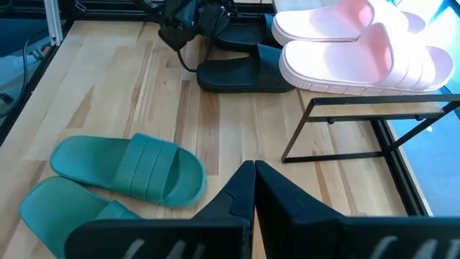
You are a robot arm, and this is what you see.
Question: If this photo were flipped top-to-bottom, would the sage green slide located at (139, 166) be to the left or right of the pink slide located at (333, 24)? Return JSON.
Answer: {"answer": "left"}

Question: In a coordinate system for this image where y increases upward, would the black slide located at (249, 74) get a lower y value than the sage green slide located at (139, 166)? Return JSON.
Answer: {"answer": "no"}

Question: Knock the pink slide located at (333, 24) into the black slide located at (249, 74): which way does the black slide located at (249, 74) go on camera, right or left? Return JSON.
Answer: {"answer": "left"}

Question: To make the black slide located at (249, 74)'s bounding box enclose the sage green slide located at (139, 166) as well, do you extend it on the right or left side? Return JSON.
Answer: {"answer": "left"}

